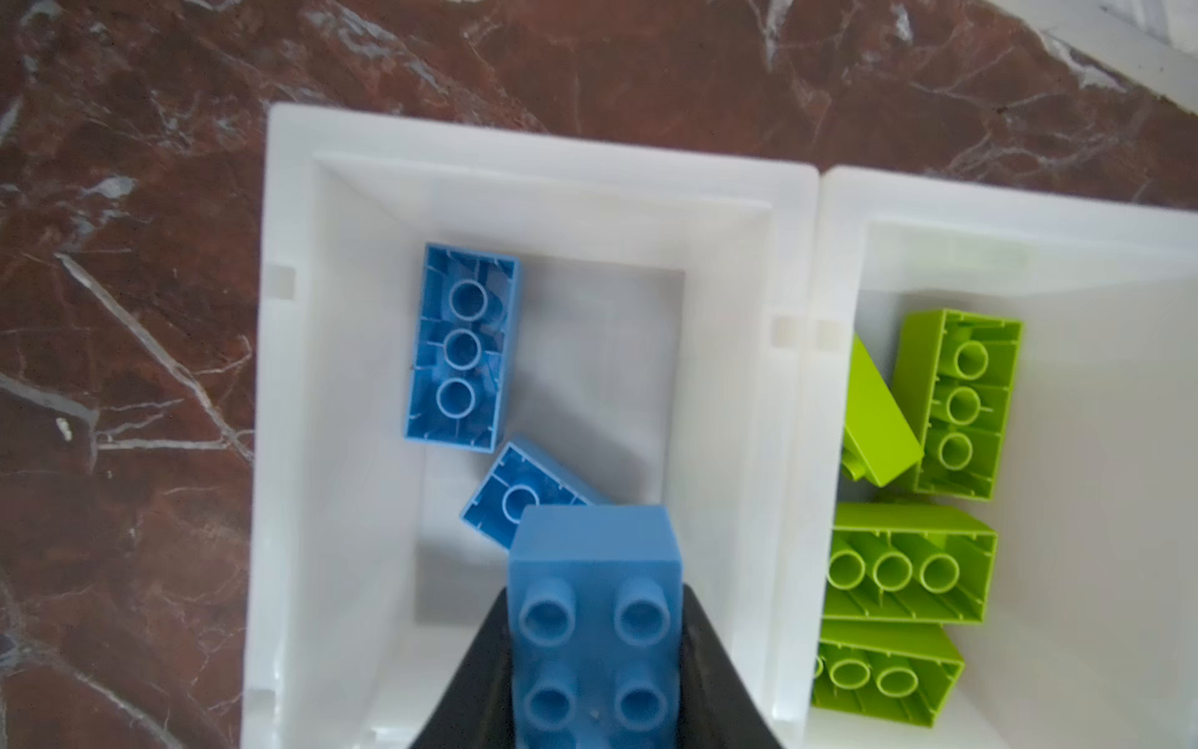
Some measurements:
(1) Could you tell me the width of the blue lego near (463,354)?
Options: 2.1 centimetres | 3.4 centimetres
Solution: 3.4 centimetres
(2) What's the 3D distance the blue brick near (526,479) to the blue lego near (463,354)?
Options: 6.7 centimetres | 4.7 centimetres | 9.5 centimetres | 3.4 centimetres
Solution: 4.7 centimetres
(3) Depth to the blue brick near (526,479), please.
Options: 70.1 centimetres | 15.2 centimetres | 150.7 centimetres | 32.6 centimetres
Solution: 15.2 centimetres
